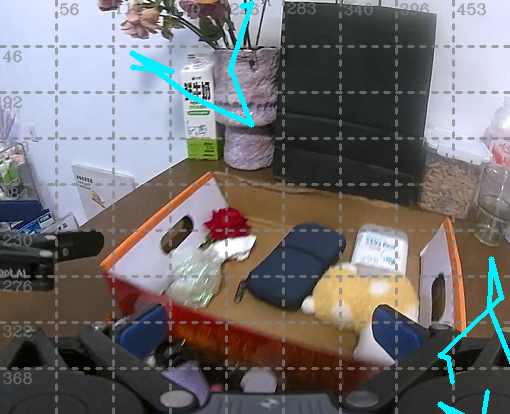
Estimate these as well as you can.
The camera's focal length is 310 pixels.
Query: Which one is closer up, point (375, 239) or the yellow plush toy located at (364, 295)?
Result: the yellow plush toy located at (364, 295)
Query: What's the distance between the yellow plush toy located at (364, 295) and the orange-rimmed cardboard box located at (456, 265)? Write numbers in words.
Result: ten centimetres
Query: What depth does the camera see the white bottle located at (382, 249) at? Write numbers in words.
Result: thirty-three centimetres
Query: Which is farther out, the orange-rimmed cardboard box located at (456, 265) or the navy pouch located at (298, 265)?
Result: the navy pouch
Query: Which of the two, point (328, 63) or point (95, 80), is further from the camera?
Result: point (95, 80)
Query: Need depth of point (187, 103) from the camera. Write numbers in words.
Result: sixty-three centimetres
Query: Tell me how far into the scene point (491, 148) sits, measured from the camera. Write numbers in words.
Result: forty-two centimetres
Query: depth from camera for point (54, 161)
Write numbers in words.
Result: one hundred twenty-seven centimetres
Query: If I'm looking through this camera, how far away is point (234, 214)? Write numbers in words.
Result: forty-one centimetres
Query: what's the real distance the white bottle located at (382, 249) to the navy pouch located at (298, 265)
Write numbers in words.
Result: ten centimetres
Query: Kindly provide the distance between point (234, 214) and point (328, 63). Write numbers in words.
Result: twenty-eight centimetres
